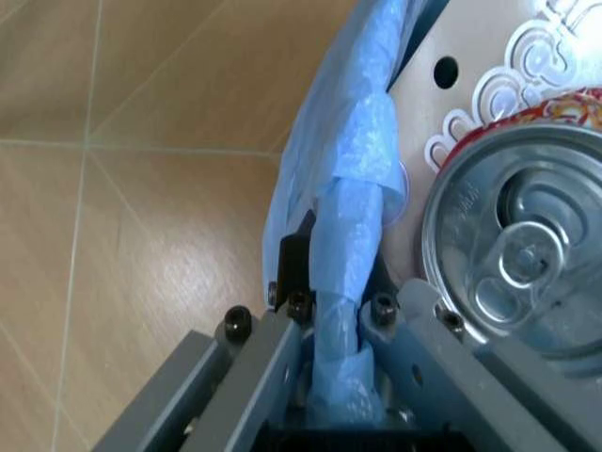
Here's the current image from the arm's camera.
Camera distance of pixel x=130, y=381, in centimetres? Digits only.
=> 29
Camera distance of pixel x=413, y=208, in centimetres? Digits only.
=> 13
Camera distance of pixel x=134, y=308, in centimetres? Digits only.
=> 30
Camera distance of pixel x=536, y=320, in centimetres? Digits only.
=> 12
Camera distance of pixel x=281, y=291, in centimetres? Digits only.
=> 11
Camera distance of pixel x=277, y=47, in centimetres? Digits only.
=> 35
